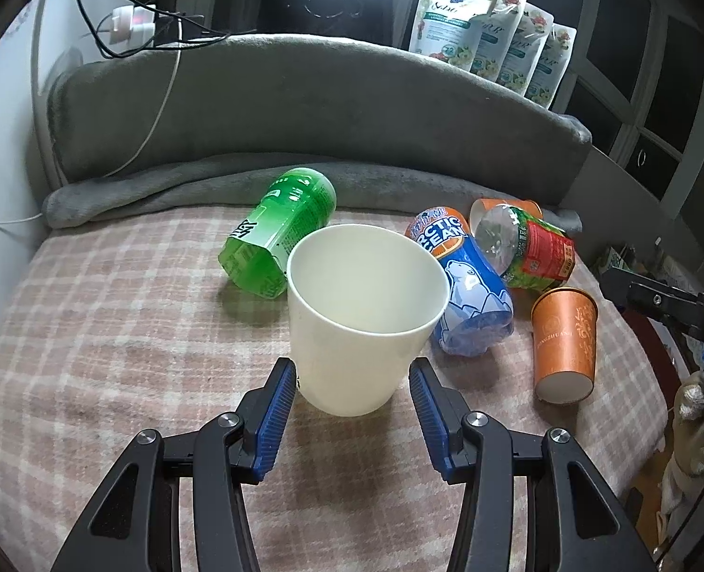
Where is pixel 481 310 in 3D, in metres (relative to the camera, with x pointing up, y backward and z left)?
(-0.016, -0.177, -0.085)

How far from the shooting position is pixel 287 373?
10.8cm

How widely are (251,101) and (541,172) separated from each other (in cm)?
43.5

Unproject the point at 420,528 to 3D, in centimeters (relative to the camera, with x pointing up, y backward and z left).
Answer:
(-14.2, -12.1, -4.0)

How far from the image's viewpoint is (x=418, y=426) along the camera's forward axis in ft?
0.560

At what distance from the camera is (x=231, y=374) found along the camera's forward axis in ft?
0.574

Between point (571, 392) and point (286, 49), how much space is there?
1.358ft

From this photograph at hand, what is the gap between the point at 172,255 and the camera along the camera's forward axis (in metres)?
0.235

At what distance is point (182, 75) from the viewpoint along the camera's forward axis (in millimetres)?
210

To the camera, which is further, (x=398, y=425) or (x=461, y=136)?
(x=461, y=136)

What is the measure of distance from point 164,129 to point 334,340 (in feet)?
1.080

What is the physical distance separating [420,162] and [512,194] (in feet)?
0.583

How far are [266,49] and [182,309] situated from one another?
27.0 centimetres

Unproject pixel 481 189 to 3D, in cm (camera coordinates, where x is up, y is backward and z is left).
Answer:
(13.2, -35.0, -17.4)

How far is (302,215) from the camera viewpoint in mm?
223

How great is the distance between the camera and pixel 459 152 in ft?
1.118

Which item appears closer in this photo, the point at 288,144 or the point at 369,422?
the point at 369,422

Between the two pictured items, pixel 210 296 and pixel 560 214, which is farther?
pixel 560 214

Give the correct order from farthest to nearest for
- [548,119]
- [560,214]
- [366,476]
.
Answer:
[560,214]
[548,119]
[366,476]

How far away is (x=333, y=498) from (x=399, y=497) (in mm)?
39

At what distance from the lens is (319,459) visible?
0.481 feet

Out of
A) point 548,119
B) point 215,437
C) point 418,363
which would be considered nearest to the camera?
point 215,437

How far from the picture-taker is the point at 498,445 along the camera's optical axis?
6.4cm
